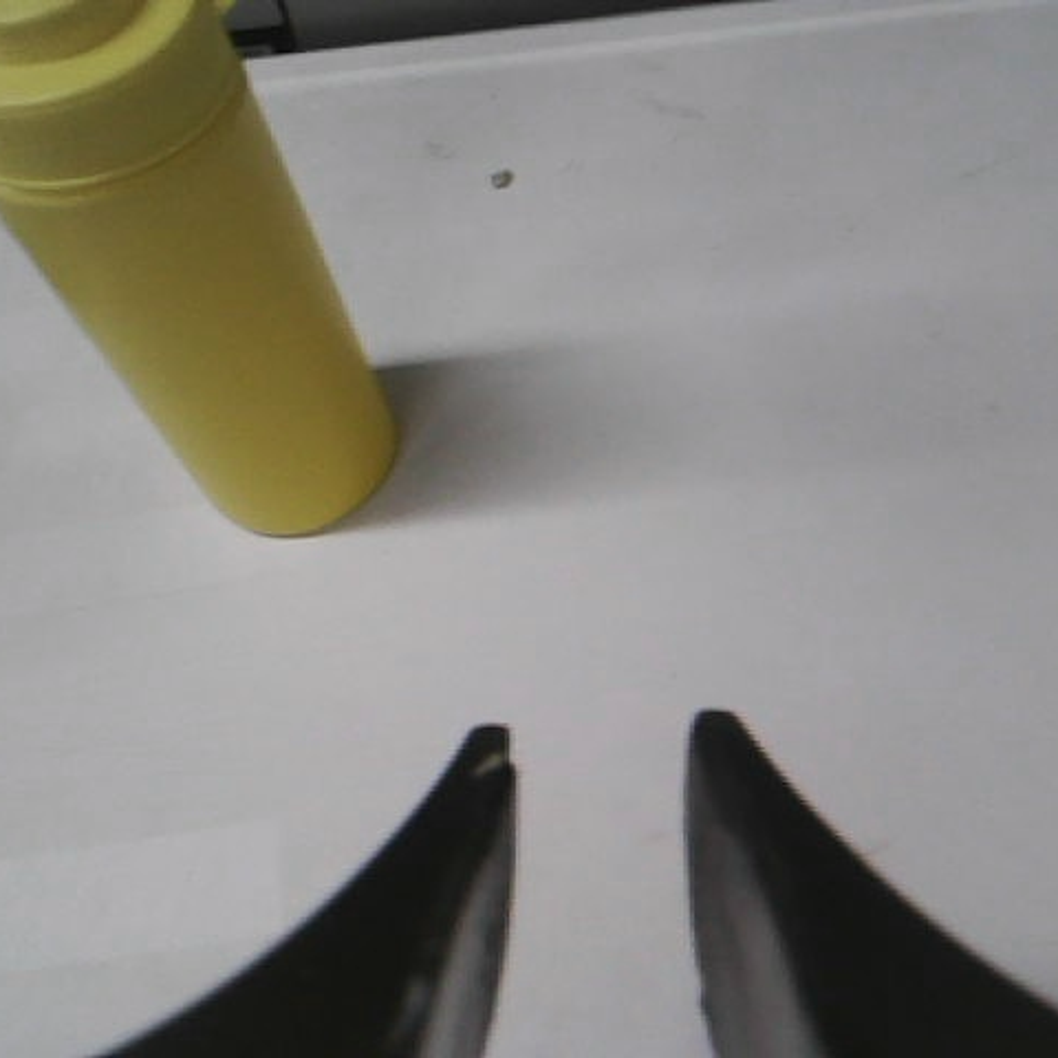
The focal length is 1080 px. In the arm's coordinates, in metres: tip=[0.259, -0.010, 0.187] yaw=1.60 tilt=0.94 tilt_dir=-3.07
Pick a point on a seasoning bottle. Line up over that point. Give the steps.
Seasoning bottle: pixel (177, 265)
Going straight down, the gripper lands at: (677, 1037)
Gap right in the image ≈ -0.099 m
Gap up in the image ≈ 0.139 m
Image right, in the arm's axes = (cos(yaw), sin(yaw)) = (cos(1.60), sin(1.60)) = (-0.029, 1.000)
Image up, in the arm's axes = (-sin(yaw), cos(yaw)) = (-1.000, -0.029)
Move = gap right × image right + gap up × image up = -0.099 × (-0.029, 1.000) + 0.139 × (-1.000, -0.029) = (-0.136, -0.103) m
New position = tip + move = (0.259, -0.010) + (-0.136, -0.103) = (0.123, -0.113) m
Length of the move = √((-0.136)² + (-0.103)²) = 0.171 m
Lined up already (within 0.02 m)? 0.171 ≥ 0.02, so no
